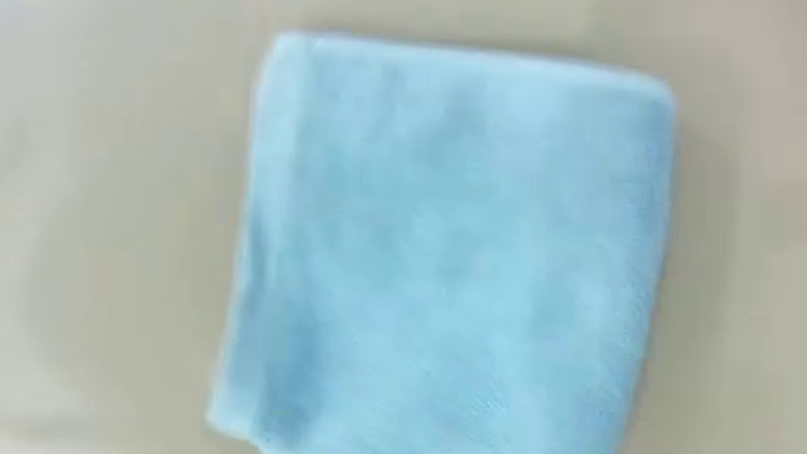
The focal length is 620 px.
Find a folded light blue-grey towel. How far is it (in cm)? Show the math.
Position in the image: (451, 264)
Opposite edges: (239, 247), (651, 308)
Apparent span = √((651 - 239)² + (308 - 247)²) = 416 px
Real span ≈ 18.0 cm
Depth = focal length × real span / apparent span = 620 × 18.0 / 416 = 26.8 cm
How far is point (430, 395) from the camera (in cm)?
27.1
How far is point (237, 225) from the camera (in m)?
0.274
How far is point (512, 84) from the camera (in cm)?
23.3
